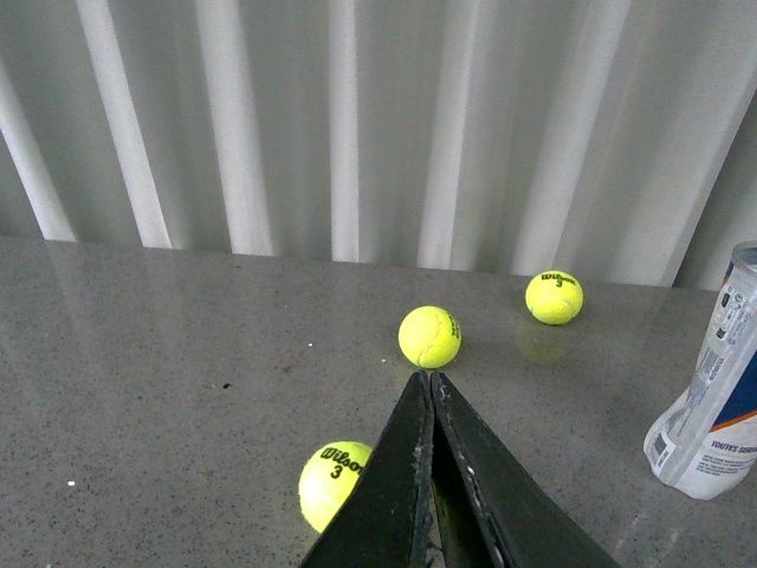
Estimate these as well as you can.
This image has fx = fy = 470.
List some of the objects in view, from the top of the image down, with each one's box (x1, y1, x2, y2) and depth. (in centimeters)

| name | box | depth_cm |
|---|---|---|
| white cylindrical can | [643, 241, 757, 499] | 36.4 |
| yellow tennis ball | [525, 271, 583, 325] | 57.1 |
| yellow tennis ball | [399, 305, 461, 369] | 48.4 |
| yellow tennis ball | [298, 441, 371, 532] | 32.4 |

